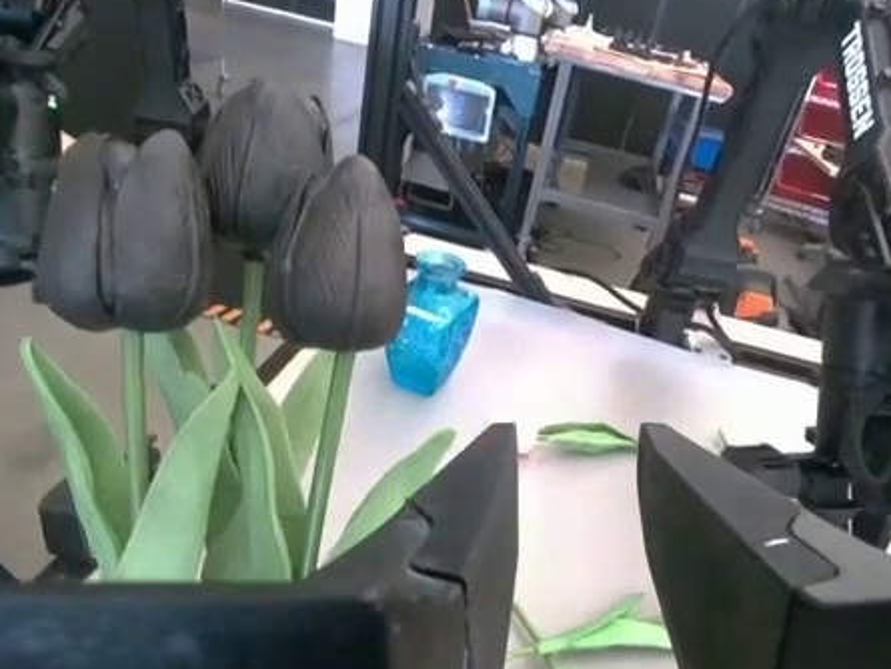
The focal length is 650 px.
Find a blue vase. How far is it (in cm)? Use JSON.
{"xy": [433, 331], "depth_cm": 55.6}
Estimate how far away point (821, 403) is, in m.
0.43
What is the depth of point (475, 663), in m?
0.07
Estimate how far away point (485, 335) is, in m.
0.71
